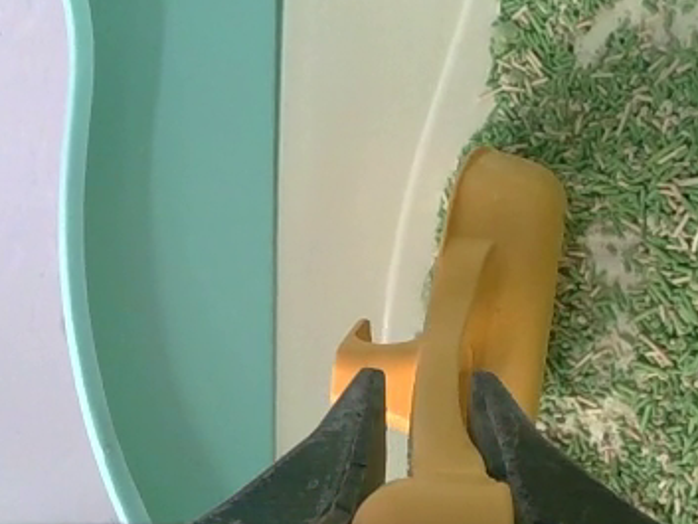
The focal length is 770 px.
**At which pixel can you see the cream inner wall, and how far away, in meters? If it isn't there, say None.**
374,42, 0.27m

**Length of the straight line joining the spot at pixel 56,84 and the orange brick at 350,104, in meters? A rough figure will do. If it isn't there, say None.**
None

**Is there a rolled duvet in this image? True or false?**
False

